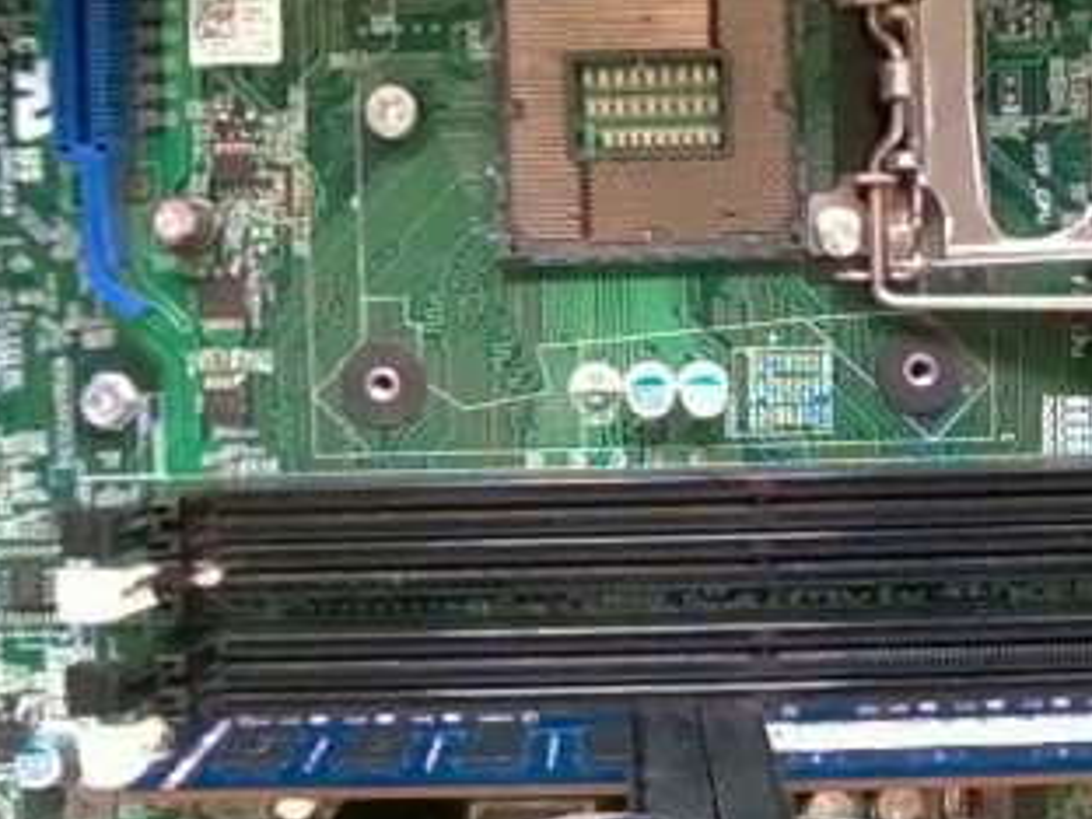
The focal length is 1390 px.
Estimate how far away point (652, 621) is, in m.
0.189
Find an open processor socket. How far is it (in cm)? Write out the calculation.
Pixel: (652, 110)
Endpoints: (501, 114), (791, 106)
Size in the image = √((791 - 501)² + (114 - 106)²) = 290 px
Actual size ≈ 4.0 cm
Depth = focal length × actual size / size in the image = 1390 × 4.0 / 290 = 19.2 cm
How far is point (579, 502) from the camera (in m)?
0.189
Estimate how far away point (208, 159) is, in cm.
19.4
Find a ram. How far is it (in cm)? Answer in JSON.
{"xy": [386, 743], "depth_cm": 18.1}
